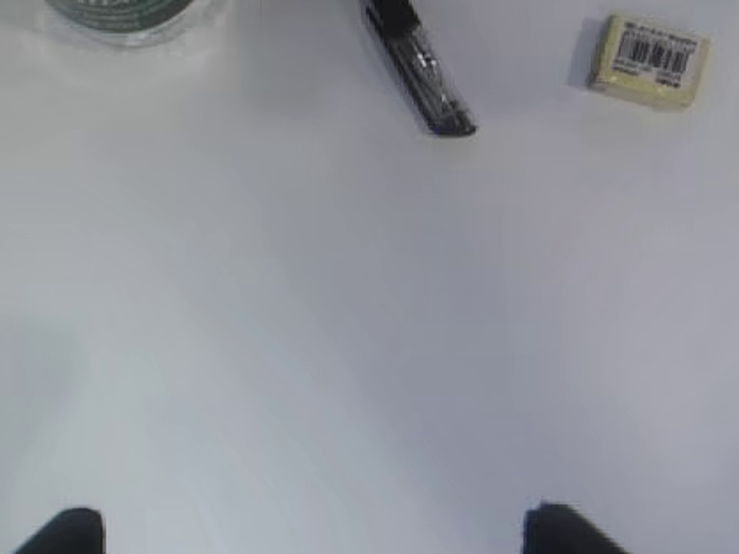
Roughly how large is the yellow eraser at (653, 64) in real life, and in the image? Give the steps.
True span ≈ 3.3 cm
Endpoints: (600, 50), (700, 78)
Span in pixels = √((700 − 600)² + (78 − 50)²) = 104 px
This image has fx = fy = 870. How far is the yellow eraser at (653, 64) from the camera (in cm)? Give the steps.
Depth = focal length × true span / span in pixels = 870 × 3.3 / 104 = 27.6 cm
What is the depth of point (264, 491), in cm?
29.3
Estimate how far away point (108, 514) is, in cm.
29.3
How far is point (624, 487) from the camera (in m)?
0.296
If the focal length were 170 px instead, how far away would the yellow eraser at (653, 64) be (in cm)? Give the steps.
Depth = focal length × true span / span in pixels = 170 × 3.3 / 104 = 5.4 cm
